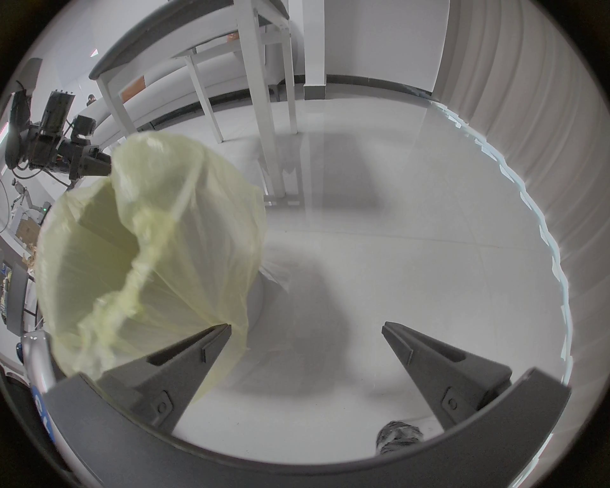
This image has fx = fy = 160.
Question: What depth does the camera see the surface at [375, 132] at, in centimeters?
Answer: 57.6 centimeters

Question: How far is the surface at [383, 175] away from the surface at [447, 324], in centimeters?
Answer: 40.7 centimeters

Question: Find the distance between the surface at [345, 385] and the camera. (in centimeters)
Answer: 20.6 centimeters

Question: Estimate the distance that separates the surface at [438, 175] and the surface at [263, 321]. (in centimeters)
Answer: 65.9 centimeters

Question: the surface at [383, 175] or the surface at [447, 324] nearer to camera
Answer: the surface at [447, 324]

